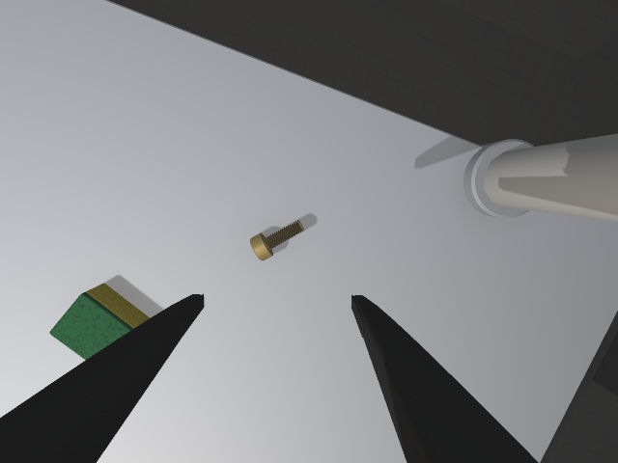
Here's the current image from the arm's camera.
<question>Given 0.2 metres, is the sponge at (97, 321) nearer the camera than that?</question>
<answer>no</answer>
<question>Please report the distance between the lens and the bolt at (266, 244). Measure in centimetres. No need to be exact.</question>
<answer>about 35 centimetres</answer>
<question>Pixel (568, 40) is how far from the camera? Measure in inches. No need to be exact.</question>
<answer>about 46 inches</answer>
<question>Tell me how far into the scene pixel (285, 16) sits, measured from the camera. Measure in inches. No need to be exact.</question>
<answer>about 44 inches</answer>
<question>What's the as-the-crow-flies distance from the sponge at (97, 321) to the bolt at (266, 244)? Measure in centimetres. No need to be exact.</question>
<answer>about 20 centimetres</answer>
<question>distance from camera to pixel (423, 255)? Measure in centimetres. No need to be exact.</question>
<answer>about 38 centimetres</answer>
